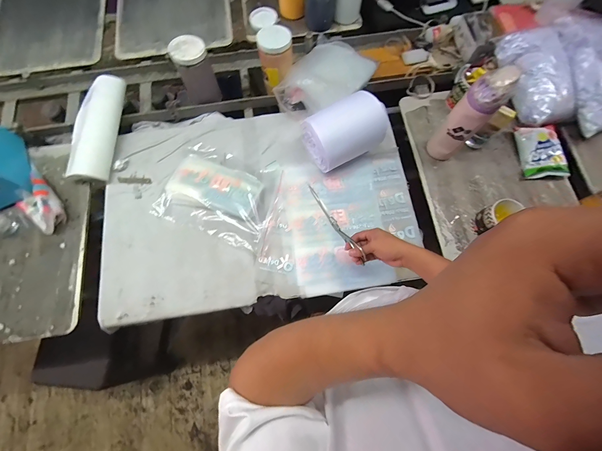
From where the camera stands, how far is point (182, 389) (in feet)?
4.410

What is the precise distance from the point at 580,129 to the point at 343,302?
84.0 centimetres

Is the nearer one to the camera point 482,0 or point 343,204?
point 343,204

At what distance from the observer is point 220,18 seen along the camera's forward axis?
956 mm

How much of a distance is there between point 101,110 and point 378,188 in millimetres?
822

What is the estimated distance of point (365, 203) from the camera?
2.468 ft

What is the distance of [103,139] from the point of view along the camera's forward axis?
30.20 inches

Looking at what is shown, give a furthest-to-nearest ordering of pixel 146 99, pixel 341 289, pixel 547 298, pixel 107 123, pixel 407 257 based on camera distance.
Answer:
pixel 146 99
pixel 107 123
pixel 341 289
pixel 407 257
pixel 547 298

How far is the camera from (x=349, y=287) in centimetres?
69.2

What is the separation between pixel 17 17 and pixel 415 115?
4.754ft

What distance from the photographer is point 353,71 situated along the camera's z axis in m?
0.800

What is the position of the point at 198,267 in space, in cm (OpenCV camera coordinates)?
(-27.1, 11.0, 71.1)

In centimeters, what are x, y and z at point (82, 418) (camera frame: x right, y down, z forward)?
(-106.0, 93.8, 131.1)

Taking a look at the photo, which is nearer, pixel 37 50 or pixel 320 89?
pixel 320 89

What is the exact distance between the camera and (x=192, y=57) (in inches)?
28.23

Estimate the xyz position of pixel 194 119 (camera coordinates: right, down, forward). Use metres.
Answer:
(-0.348, -0.347, 0.885)

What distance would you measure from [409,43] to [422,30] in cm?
6.2

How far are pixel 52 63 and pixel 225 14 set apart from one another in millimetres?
601

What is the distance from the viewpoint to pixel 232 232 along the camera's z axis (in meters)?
0.735

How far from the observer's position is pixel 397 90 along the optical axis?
2.756 feet

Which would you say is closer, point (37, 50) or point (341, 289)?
point (341, 289)

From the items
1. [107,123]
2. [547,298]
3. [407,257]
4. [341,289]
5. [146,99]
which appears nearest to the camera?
[547,298]

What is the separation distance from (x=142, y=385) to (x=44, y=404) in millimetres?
474
